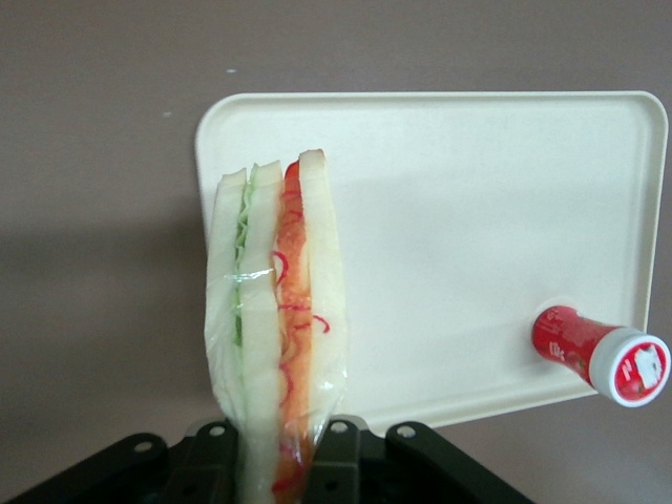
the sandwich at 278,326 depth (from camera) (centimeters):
13
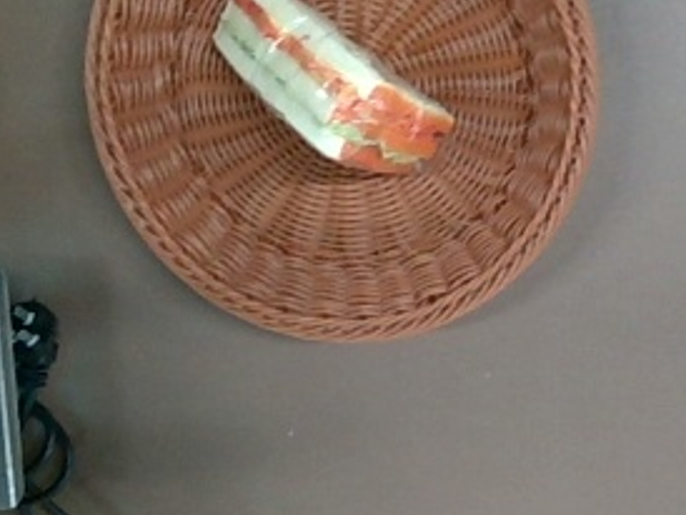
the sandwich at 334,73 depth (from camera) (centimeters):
50
